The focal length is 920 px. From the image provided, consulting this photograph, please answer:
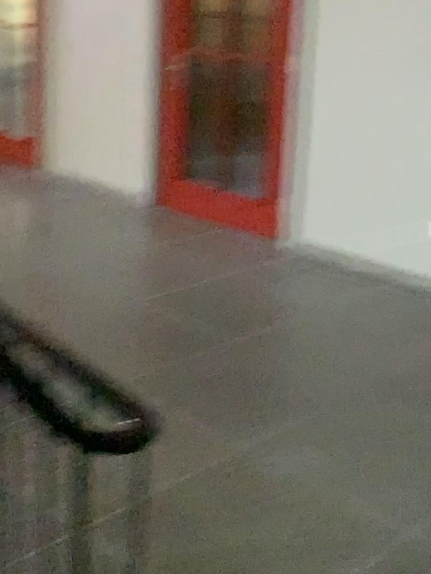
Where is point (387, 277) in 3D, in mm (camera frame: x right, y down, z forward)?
(936, -51, 4956)

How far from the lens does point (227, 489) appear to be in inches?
113

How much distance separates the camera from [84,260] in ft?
16.3

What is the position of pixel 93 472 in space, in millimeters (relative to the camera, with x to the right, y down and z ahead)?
(-376, 570, 2927)

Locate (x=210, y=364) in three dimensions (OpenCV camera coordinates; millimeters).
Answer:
(-19, 307, 3735)

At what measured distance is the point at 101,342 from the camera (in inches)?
153

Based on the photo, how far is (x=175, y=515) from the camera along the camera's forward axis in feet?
8.91

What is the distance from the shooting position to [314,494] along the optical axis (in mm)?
2865

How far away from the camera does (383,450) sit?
3.13 m

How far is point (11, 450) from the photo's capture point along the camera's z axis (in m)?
2.92

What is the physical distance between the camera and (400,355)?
3.91 m

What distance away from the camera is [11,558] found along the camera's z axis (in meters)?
2.39
